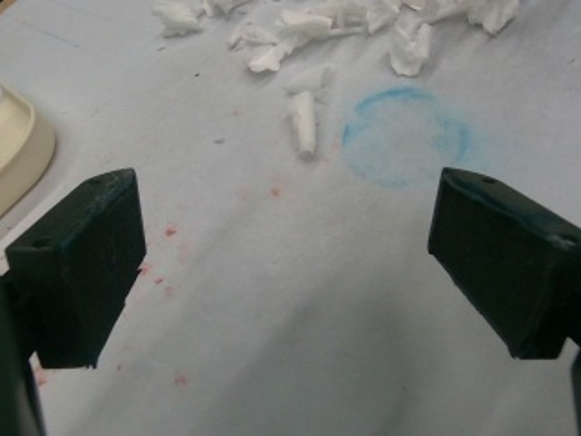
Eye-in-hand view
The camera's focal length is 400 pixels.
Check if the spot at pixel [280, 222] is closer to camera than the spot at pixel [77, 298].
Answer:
nope
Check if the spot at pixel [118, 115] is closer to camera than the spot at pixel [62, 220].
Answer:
nope
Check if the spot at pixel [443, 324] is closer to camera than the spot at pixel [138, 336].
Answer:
yep
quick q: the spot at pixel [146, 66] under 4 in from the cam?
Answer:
nope
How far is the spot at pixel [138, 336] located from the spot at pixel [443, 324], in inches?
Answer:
approximately 4.0 in
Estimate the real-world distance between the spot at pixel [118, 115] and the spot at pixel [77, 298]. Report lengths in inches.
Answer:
approximately 6.5 in
